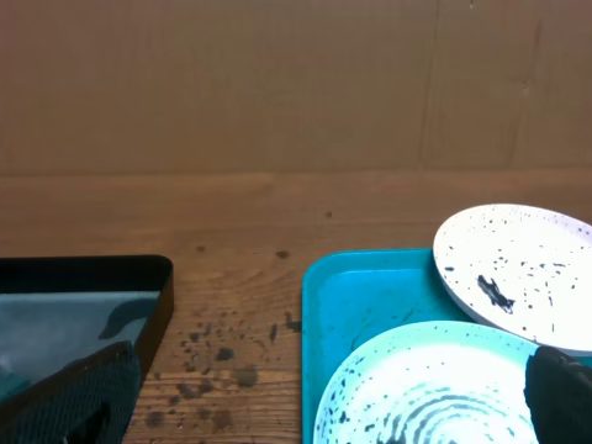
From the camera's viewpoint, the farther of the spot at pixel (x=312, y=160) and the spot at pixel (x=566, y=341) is the spot at pixel (x=312, y=160).
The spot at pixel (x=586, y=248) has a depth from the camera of 36.3 cm.
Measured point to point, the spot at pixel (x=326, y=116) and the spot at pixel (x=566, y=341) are 41.7 cm apart.
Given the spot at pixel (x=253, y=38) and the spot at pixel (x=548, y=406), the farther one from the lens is the spot at pixel (x=253, y=38).
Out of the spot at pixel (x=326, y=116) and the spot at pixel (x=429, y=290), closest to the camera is the spot at pixel (x=429, y=290).
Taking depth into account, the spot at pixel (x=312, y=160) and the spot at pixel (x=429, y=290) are 31.8 cm apart.
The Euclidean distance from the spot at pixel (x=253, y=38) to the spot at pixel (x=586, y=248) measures 46.7 cm.
